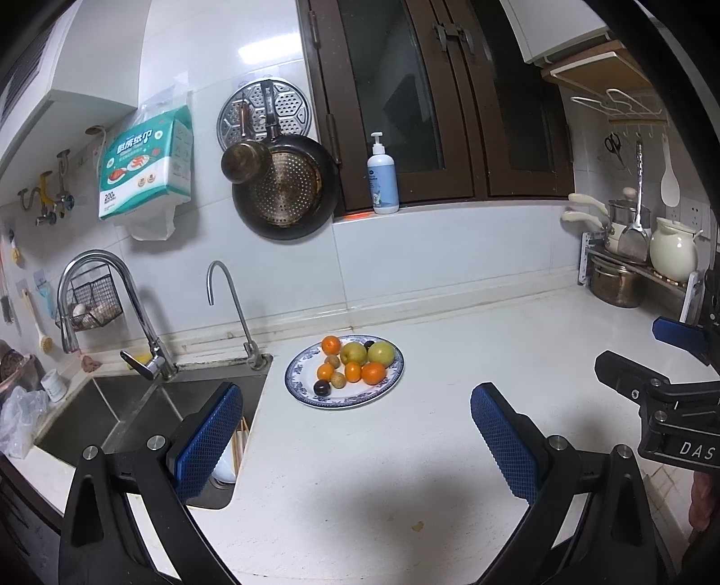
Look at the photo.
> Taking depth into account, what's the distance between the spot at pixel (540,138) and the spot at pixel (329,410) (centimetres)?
Just about 88.2 centimetres.
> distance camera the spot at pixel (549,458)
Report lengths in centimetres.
5.8 centimetres or so.
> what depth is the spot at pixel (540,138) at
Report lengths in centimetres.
Looks like 56.2 centimetres.
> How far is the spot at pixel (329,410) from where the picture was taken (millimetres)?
It's 412 millimetres away.
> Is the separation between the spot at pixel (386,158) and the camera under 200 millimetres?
no
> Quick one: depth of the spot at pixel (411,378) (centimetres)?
Roughly 45.8 centimetres from the viewpoint.
